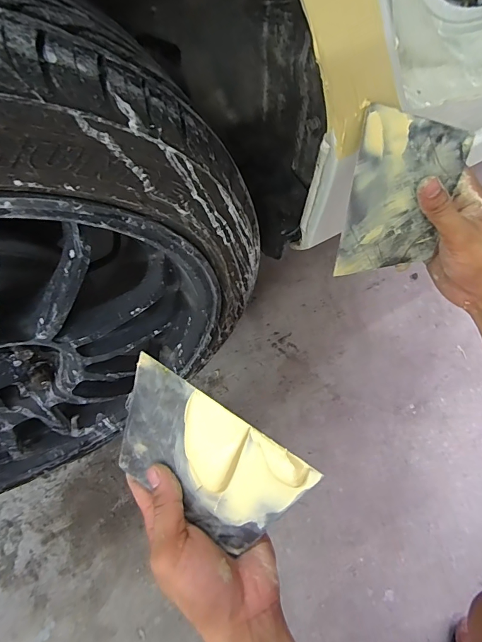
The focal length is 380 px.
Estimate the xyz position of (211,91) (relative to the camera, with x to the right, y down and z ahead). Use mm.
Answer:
(-36, -283, 474)

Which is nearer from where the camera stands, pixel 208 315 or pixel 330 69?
pixel 330 69

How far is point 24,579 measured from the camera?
550 mm

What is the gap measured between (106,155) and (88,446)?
0.48 metres

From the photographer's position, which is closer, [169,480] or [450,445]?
[169,480]

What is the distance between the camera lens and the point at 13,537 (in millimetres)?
574

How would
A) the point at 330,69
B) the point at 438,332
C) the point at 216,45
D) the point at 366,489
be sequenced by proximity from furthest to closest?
the point at 438,332
the point at 366,489
the point at 216,45
the point at 330,69

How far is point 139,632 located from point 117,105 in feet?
2.09

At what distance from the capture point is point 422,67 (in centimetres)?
39.4

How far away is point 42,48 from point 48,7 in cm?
4.6

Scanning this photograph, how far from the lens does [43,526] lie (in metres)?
0.58

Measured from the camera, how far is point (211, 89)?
0.47 meters

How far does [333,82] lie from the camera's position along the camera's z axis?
258mm

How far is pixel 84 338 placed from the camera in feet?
1.18

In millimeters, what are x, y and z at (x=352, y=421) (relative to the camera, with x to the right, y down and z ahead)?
(192, 174, 665)

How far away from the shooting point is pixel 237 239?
1.177ft

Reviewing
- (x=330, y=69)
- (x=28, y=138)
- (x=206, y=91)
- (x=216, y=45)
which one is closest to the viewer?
(x=28, y=138)

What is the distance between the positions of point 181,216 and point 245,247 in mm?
106

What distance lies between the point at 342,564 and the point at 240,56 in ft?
2.27

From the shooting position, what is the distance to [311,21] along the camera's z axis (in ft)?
0.70

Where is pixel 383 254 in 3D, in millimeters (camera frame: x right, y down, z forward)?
(136, -64, 368)

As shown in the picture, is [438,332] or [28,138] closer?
[28,138]

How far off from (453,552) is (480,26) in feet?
2.40
